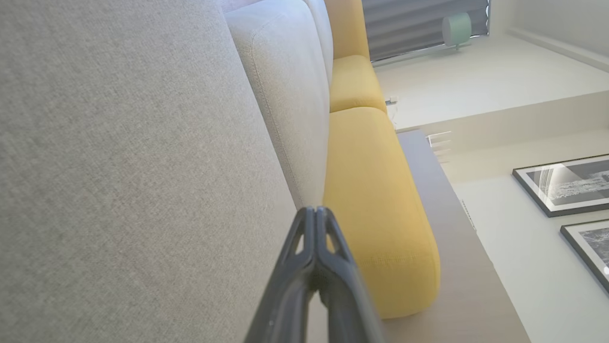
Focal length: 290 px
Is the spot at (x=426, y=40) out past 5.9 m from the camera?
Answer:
Nope.
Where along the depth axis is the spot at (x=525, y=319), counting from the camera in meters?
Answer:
1.039 m.
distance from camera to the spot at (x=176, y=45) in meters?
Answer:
0.246 m.
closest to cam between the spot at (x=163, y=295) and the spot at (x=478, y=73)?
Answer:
The spot at (x=163, y=295).
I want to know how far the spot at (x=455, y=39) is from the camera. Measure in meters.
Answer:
2.999 m.
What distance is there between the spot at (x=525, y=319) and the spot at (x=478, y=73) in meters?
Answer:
2.122 m.
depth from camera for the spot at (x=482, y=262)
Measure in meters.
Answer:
1.023 m.
